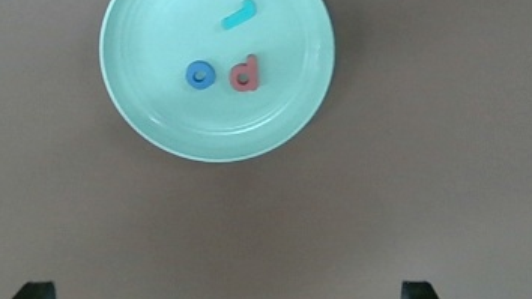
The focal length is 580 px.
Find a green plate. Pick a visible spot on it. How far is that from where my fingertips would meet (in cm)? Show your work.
Where the fingertips would meet: pixel (231, 294), depth ≈ 16.4 cm
Green plate: pixel (218, 6), depth ≈ 50.2 cm
Ahead = object depth - fingertip depth = 50.2 - 16.4 = 33.8 cm
Right of the fingertips ≈ -3.2 cm
Down from the fingertips ≈ -12.0 cm
Distance = √(ahead² + right² + down²) = √(33.8² + (-3.2)² + (-12.0)²) = 36.0 cm
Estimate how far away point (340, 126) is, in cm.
54.8
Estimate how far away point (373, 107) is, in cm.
54.5
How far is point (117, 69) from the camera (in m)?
0.50
